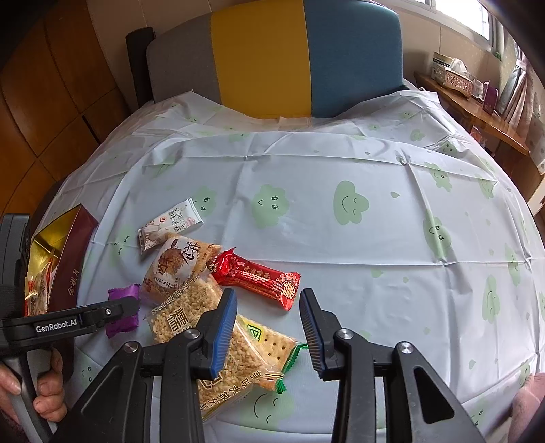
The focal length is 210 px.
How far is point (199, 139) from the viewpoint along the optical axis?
36.6cm

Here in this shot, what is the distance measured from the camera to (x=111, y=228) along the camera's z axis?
0.911 feet

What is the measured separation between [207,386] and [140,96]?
128.9 centimetres

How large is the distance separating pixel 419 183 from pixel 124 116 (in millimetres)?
1651

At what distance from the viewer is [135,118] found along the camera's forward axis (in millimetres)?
636

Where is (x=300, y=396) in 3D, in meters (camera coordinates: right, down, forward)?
(0.028, 0.133, 0.138)

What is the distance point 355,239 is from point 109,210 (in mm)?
384

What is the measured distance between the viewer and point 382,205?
231 millimetres

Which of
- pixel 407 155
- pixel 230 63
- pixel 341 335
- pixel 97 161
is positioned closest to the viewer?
pixel 341 335

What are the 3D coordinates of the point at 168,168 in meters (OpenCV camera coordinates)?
(-0.173, -0.121, 0.320)

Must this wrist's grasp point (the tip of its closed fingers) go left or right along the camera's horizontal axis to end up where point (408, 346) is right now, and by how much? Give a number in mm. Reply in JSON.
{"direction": "right", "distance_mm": 54}

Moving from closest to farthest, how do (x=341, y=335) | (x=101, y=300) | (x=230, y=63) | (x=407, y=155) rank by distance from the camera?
(x=341, y=335), (x=101, y=300), (x=407, y=155), (x=230, y=63)

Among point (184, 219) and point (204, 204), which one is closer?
point (184, 219)

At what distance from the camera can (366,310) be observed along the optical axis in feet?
0.566

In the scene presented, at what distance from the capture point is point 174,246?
0.210m

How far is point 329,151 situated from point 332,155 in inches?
0.44

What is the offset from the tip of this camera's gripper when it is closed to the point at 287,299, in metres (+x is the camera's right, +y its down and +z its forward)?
(0.016, 0.018, 0.052)

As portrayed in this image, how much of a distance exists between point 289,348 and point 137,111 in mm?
1091

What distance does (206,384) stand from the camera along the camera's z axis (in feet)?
0.397

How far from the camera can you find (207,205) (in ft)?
0.871

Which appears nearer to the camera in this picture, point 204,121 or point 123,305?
point 123,305

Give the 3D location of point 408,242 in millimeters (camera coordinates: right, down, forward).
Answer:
(161, 5, 200)

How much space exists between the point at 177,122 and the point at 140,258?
470 millimetres

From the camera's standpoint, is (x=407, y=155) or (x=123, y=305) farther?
(x=407, y=155)

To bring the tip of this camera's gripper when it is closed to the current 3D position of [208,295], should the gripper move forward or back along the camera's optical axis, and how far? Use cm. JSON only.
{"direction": "forward", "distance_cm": 3.1}

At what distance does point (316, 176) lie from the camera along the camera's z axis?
268 millimetres

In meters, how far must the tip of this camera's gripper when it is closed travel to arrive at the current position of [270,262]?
0.084
